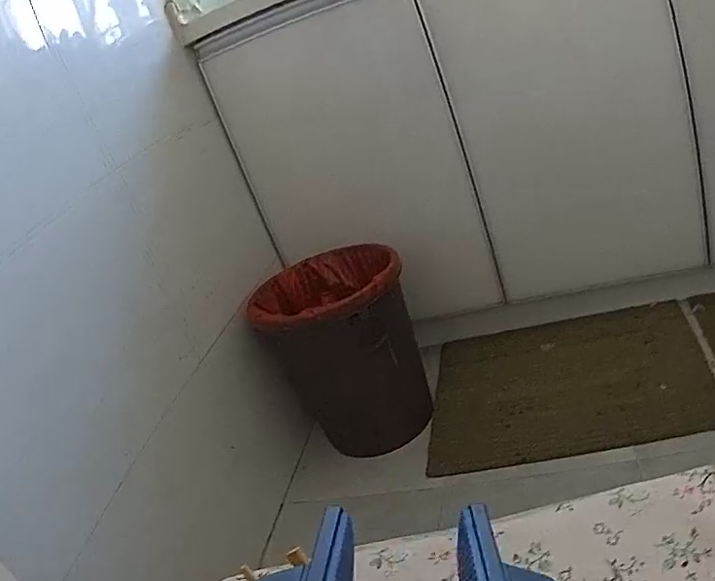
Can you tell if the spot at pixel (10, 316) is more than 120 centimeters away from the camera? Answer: Nope.
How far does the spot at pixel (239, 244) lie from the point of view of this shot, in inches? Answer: About 41.0 inches.
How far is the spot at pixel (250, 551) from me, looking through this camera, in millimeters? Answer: About 850 millimeters.
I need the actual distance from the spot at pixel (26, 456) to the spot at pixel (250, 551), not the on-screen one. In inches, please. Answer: About 17.1 inches.
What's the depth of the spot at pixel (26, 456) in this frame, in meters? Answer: About 0.533 meters.
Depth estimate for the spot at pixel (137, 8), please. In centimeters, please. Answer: About 86.1 centimeters.
